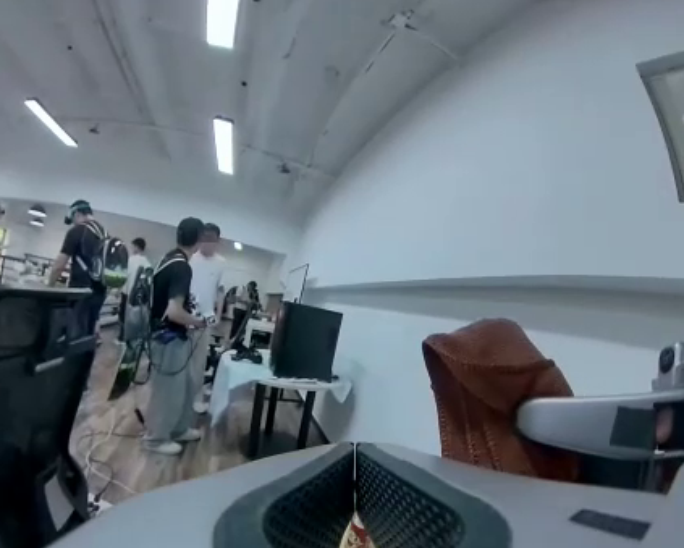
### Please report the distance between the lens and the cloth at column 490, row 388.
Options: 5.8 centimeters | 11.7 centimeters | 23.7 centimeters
11.7 centimeters

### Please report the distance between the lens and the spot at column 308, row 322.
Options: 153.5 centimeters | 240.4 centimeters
153.5 centimeters

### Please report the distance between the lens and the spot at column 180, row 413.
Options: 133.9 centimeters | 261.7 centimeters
133.9 centimeters

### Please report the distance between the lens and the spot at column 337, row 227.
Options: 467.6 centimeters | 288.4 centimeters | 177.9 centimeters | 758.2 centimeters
288.4 centimeters

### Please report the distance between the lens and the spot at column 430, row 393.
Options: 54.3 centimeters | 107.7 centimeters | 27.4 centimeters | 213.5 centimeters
107.7 centimeters

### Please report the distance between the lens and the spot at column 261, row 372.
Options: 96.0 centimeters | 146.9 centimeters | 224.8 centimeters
146.9 centimeters

